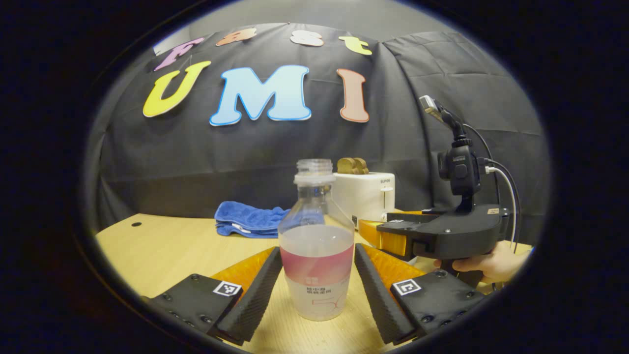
How far away from the viewer does the point at column 261, row 111 sit? Answer in a sentence.
Answer: The point at column 261, row 111 sits about 17.6 in away.
How far off is the point at column 261, row 111 from the point at column 317, row 178? Tell me briefly.
Answer: Approximately 18.2 in.
Please estimate how far the point at column 226, row 158 lies from the point at column 351, row 131. Answer in a sentence.
Answer: It comes to 17.4 in.
Measure the point at column 278, row 155 to the point at column 242, row 183, straight line. Tell me briefly.
Answer: Around 6.1 in, point to point.
Are the camera and the point at column 278, row 155 less than 40 in apart? True or false?
Answer: true
